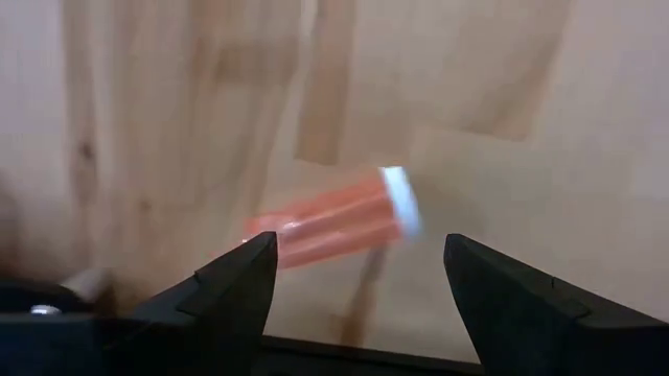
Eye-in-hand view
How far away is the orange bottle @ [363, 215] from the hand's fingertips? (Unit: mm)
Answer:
34
